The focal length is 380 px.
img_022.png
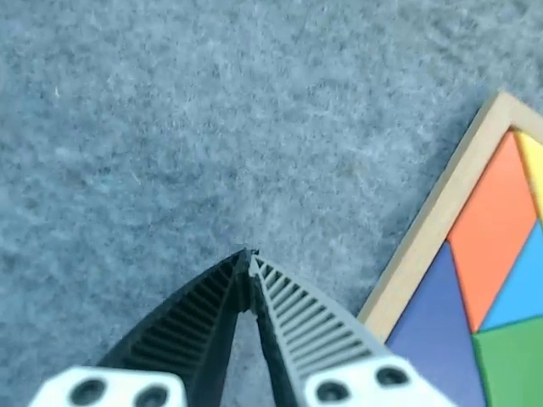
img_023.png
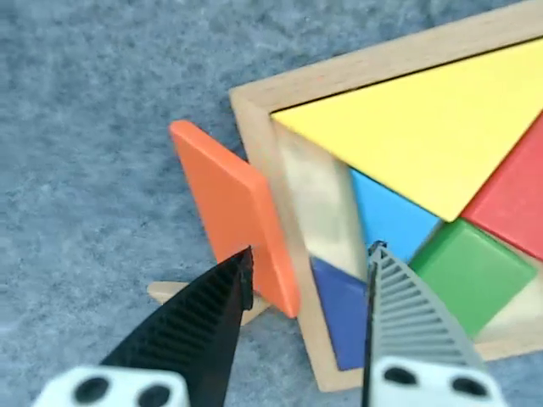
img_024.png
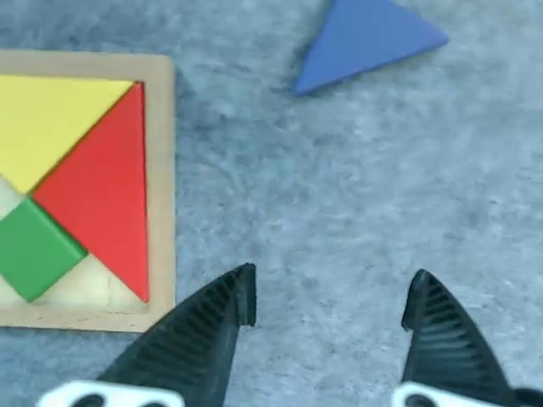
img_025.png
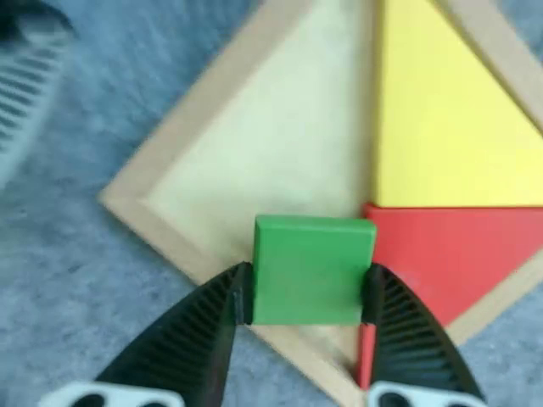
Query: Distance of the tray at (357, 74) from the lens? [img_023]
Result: 4.4 in
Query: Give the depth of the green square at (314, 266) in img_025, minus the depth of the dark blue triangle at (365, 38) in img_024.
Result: -1.5 in
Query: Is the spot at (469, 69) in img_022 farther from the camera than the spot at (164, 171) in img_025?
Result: Yes
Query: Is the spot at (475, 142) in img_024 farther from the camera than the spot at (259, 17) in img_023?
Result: Yes
